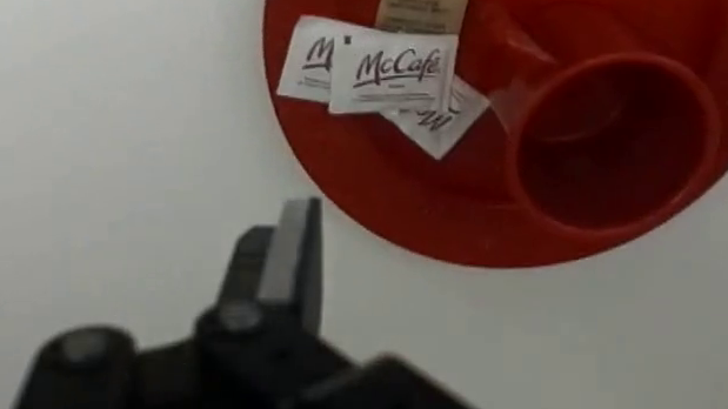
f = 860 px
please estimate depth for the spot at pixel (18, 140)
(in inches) 17.5
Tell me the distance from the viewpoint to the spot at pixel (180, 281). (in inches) 19.3
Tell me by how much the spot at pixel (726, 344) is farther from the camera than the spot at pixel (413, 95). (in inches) 4.0
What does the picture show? A dark gripper is near a red plate holding a red cup and several small packets, on a plain whitish surface.
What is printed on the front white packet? It has the word "McCafé" printed on it in dark lettering.
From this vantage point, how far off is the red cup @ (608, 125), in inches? 17.6
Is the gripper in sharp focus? No, it's somewhat blurry.
